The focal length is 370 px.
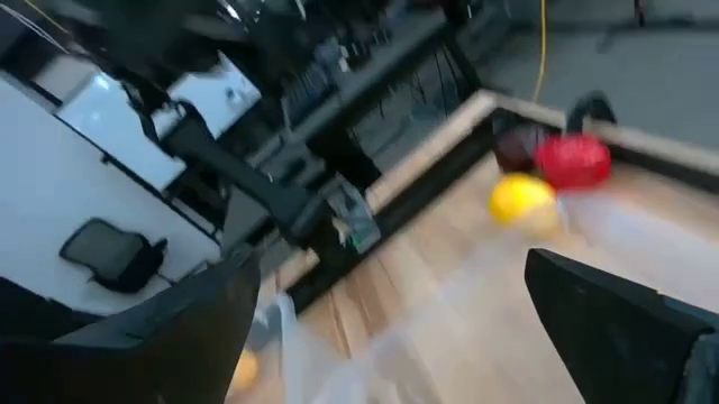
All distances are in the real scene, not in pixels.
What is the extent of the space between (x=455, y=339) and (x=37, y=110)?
3587 mm

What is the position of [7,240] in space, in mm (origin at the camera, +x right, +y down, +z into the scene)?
(-2815, 296, 2839)

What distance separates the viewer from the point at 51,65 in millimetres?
2792

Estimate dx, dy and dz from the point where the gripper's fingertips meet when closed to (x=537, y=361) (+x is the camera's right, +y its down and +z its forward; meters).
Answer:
(0.147, 0.129, 0.227)

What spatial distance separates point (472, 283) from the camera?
0.444 metres

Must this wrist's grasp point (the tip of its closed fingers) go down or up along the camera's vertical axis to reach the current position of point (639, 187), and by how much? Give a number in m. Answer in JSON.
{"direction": "up", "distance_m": 0.034}

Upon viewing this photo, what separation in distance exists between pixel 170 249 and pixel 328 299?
329.1cm

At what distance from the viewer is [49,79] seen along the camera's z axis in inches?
111.09

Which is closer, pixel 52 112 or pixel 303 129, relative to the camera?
pixel 303 129

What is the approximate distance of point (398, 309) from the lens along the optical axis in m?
0.493

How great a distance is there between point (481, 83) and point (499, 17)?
33.74 inches

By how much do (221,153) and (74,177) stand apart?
3.182 meters

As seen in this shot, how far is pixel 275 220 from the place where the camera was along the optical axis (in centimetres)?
55.1

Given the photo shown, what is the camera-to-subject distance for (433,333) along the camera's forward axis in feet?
1.413

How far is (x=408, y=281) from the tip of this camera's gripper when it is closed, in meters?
0.421

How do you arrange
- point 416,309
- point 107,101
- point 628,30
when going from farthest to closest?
point 107,101 → point 628,30 → point 416,309

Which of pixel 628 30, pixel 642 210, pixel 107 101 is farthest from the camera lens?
pixel 107 101

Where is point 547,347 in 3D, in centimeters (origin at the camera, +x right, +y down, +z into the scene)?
(16.9, 13.5, 34.0)

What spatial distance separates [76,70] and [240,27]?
11.380ft

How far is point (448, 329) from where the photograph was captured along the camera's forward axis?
16.56 inches

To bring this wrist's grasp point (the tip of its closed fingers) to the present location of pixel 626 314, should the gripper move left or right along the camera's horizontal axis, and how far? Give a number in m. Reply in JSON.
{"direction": "right", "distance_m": 0.041}

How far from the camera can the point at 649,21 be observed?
1960 millimetres

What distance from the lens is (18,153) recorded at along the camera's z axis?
2763 millimetres

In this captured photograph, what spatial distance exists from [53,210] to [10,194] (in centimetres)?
27.7

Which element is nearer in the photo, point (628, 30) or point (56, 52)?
point (628, 30)

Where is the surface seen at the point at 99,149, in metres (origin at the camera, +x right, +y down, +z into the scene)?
(-2.107, -0.419, 2.853)

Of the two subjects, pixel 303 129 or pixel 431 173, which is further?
pixel 303 129
